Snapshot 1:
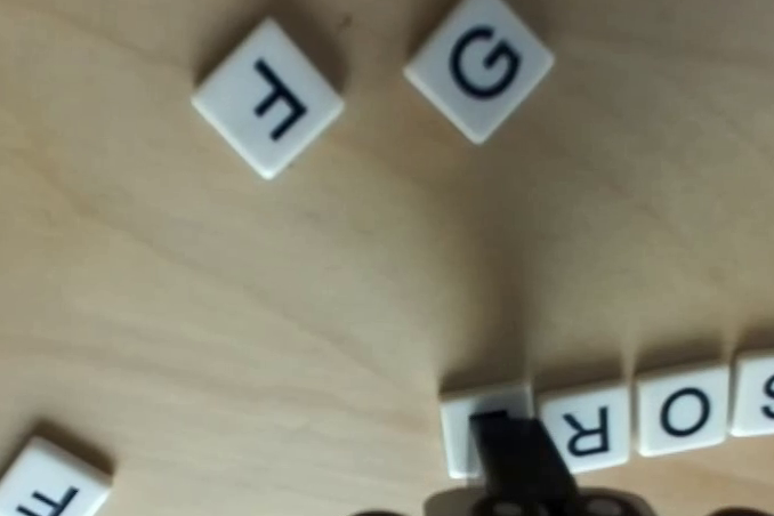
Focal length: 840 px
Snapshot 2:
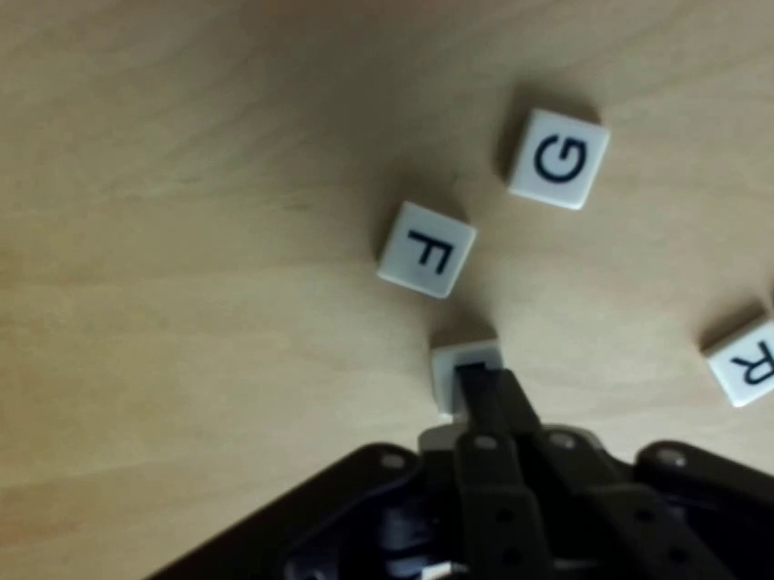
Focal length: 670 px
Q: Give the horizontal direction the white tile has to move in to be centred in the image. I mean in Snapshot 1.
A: right
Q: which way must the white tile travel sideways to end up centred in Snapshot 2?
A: left
